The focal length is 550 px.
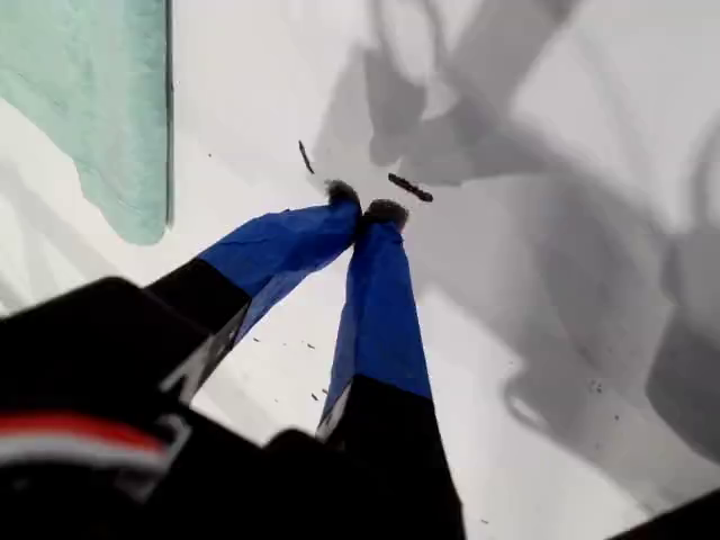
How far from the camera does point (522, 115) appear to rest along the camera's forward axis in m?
0.14

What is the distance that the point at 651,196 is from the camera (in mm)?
128

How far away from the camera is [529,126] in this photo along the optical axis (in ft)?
0.46

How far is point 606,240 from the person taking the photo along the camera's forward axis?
0.14 meters

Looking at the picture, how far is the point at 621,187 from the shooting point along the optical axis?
0.431 ft

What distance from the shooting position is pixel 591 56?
0.12 metres

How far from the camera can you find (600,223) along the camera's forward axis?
0.453ft
